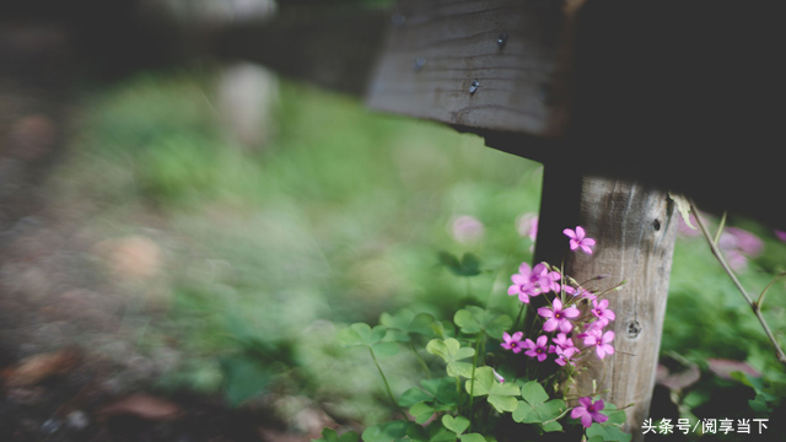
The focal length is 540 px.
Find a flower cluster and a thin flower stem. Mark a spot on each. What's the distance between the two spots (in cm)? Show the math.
Flower cluster: pixel (565, 319), depth ≈ 36.0 cm
Thin flower stem: pixel (473, 378), depth ≈ 36.7 cm
Offset across the image ≈ 7.3 cm
Depth offset = 36.7 − 36.0 = 0.7 cm
Distance = √(offset across the image² + depth offset²) = √(7.3² + 0.7²) = 7.3 cm
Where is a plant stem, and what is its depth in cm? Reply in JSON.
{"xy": [738, 285], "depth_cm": 37.9}
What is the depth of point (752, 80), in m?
0.303
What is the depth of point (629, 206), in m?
0.365
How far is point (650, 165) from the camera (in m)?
0.351
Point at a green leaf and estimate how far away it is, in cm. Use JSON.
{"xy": [482, 322], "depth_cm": 41.9}
